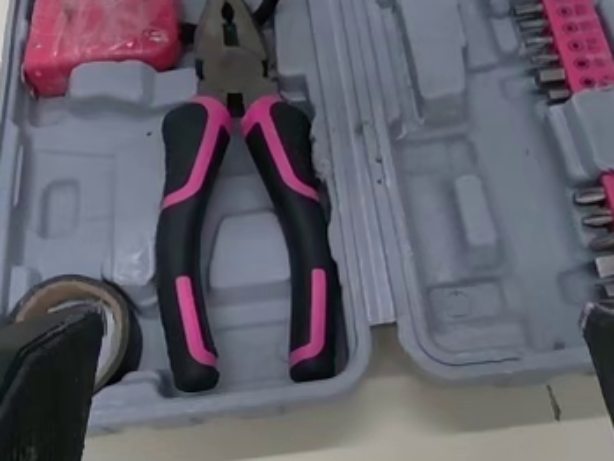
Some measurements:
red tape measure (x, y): (97, 13)
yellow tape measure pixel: can't see any yellow tape measure
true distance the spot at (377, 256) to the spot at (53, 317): 130 millimetres
